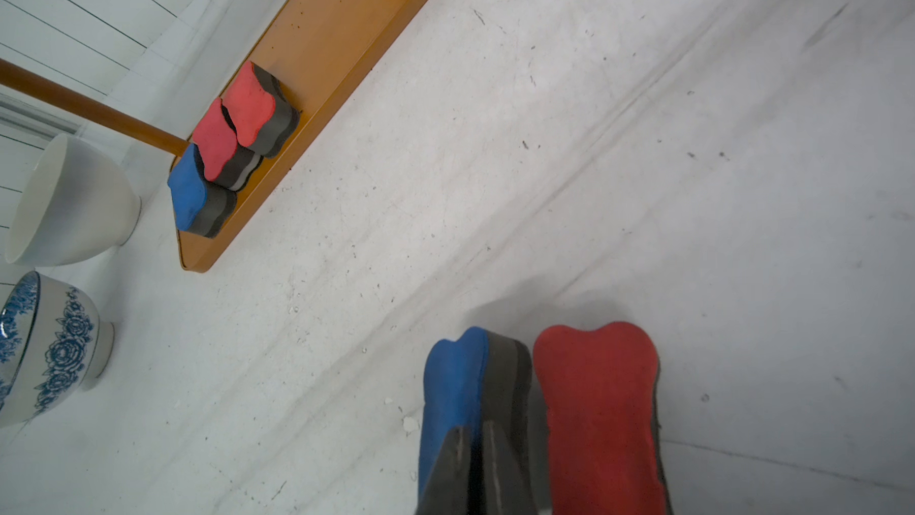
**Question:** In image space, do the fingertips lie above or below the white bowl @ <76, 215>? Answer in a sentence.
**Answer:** The fingertips appear below the white bowl @ <76, 215> in the photo.

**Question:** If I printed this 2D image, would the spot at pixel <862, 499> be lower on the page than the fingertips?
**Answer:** Yes.

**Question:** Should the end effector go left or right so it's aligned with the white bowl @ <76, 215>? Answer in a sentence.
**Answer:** Pretty sure it's left.

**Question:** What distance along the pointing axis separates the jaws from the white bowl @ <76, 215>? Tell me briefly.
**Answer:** Approximately 8.5 in.

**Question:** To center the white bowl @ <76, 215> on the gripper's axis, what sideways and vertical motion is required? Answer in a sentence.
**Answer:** Go 14.0 in to the left and 0.9 in down.

